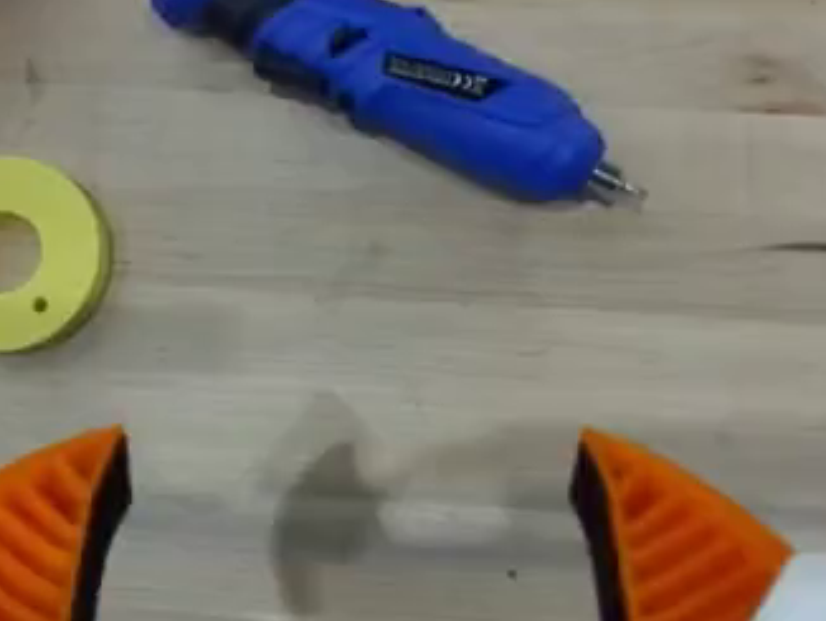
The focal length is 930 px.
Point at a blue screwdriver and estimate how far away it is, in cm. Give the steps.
Position in the image: (378, 72)
Edges: (372, 133), (432, 19)
Size in pixels = sqrt((432 - 372)**2 + (133 - 19)**2) = 129 px
True size ~ 5.2 cm
Depth = focal length * true size / size in pixels = 930 * 5.2 / 129 = 37.5 cm
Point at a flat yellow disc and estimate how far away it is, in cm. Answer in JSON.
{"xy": [6, 252], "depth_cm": 42.4}
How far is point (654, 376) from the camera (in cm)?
40.0
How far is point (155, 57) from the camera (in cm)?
42.7
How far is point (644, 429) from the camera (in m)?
0.398
